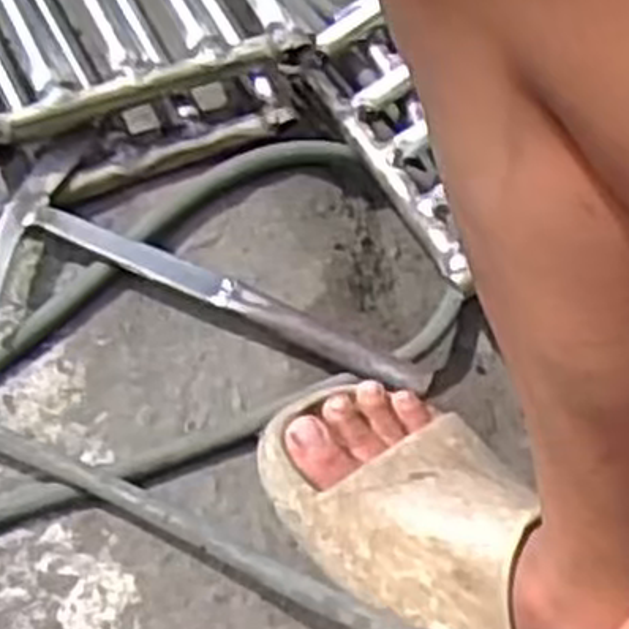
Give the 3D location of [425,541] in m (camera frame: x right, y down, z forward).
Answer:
(0.060, 0.122, 0.629)

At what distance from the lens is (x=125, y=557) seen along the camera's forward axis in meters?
0.665

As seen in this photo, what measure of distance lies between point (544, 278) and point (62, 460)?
348mm

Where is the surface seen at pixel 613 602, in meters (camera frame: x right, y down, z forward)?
(0.144, 0.139, 0.567)

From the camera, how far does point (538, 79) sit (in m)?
0.352

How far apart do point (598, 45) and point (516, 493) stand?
1.227ft

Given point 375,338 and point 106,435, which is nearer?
point 106,435

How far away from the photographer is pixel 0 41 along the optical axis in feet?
2.740

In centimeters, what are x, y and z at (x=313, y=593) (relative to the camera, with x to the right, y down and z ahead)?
(-0.1, 13.9, 58.3)

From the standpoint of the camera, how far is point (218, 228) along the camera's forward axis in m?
0.790

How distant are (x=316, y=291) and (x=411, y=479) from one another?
17.2 cm

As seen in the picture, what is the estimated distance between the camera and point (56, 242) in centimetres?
76.0

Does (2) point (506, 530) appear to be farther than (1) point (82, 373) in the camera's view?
No

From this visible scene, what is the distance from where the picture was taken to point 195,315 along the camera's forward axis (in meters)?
0.750

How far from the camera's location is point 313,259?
79.1 centimetres

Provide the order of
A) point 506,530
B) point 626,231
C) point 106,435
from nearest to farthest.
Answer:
point 626,231
point 506,530
point 106,435

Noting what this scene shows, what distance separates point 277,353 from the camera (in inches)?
29.26

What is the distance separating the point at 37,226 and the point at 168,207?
91mm

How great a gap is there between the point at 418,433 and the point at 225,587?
0.140 meters

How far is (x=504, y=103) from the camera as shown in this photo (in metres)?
0.369

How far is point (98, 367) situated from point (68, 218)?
0.314 feet

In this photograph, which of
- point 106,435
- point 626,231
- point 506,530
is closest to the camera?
point 626,231
